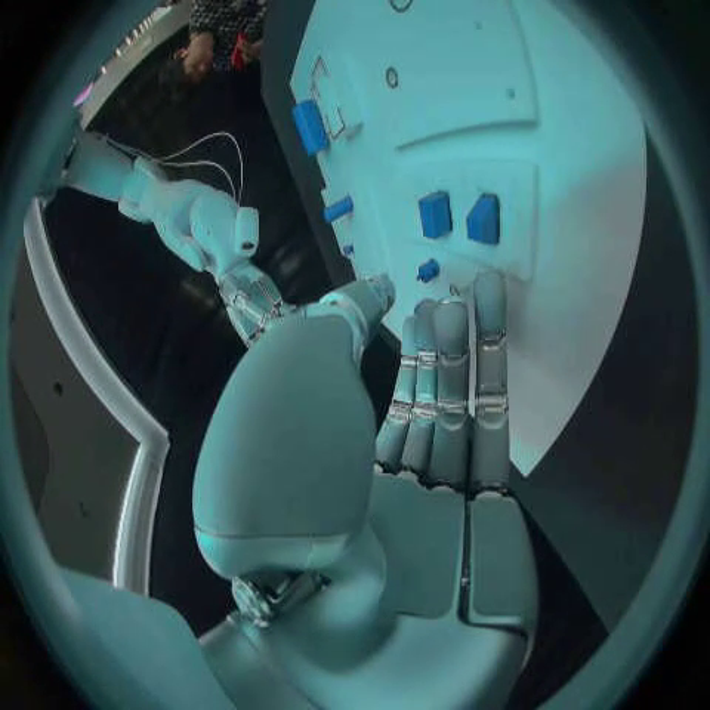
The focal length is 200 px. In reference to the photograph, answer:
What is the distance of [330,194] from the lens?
28.7 centimetres

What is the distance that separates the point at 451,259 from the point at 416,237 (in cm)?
4.1

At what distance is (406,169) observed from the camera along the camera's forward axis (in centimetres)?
13.0

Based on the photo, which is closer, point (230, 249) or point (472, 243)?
point (472, 243)

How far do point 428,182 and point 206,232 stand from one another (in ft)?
0.97

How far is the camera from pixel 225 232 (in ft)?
0.78

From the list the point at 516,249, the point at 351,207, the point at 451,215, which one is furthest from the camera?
the point at 351,207

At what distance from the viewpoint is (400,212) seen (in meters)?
0.17

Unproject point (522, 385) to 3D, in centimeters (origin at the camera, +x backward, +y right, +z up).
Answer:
(-12.3, 13.0, -2.0)

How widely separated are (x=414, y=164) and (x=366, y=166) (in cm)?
7.8

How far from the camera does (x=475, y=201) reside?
3.57 inches

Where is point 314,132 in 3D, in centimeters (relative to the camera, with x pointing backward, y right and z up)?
(-19.3, -5.5, 22.8)

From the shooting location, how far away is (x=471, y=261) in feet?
0.40

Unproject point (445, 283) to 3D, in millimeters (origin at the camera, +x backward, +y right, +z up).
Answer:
(-162, 79, 50)

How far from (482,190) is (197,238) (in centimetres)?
34.3

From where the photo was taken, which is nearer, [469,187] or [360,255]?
[469,187]

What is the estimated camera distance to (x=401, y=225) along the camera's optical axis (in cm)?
17.6

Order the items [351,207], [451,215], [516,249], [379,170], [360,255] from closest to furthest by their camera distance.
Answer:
[516,249], [451,215], [379,170], [351,207], [360,255]

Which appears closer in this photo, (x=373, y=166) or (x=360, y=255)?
(x=373, y=166)

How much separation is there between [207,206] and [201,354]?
3.284ft

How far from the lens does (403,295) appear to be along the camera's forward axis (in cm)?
25.1

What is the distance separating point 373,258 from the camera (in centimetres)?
26.9

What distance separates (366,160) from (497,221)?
0.15 metres
